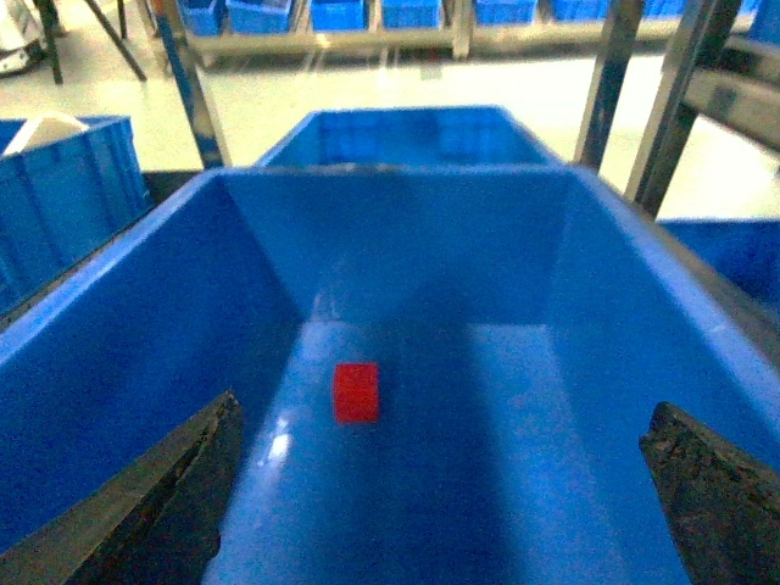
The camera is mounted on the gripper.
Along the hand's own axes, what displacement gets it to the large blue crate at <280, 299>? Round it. left by 14 cm / down by 18 cm / forward by 37 cm
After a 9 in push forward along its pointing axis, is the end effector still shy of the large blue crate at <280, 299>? yes
